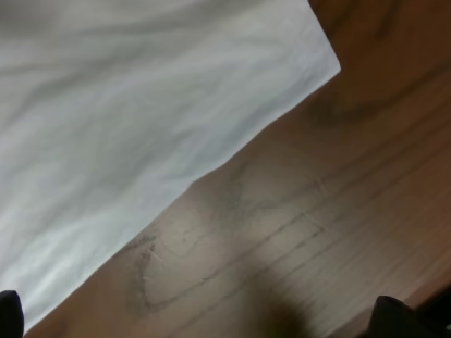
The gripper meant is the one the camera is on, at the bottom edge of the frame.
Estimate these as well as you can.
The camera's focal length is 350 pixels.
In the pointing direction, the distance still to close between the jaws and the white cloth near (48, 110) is 112 mm.
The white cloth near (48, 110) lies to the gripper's left.
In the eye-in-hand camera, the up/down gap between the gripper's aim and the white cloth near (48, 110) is 35 mm up.
